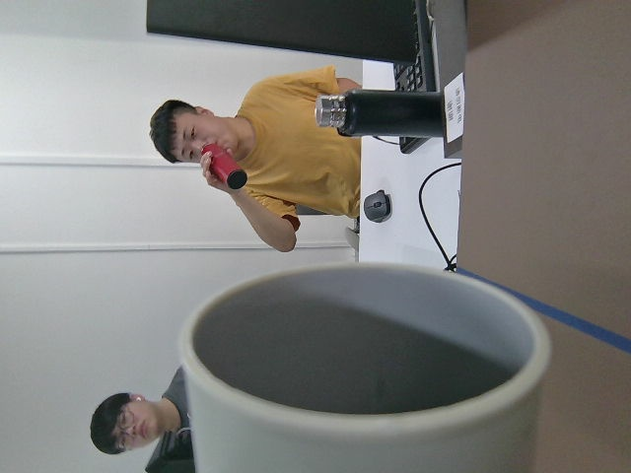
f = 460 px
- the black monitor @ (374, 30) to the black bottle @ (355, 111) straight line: 13.2cm
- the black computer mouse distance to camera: 102.0cm
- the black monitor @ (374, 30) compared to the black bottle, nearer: The black monitor
